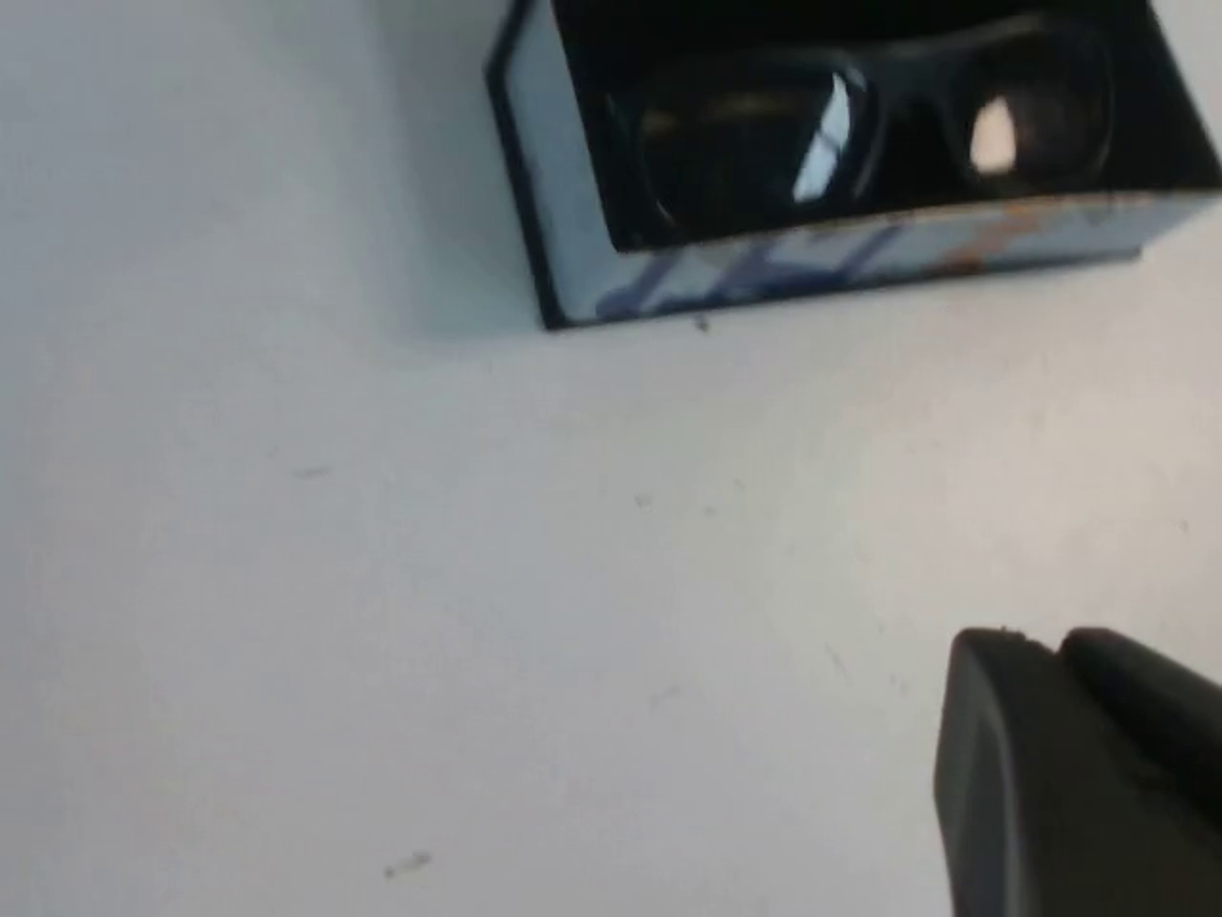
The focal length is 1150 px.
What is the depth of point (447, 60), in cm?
26.8
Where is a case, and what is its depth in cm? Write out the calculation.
Position in the image: (841, 258)
Edges: (509, 168), (1184, 85)
Size in the image = √((1184 − 509)² + (168 − 85)²) = 680 px
Real size ≈ 16.6 cm
Distance from the camera = focal length × real size ÷ size in the image = 1150 × 16.6 ÷ 680 = 28.1 cm
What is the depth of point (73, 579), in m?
0.211
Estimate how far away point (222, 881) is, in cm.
20.3
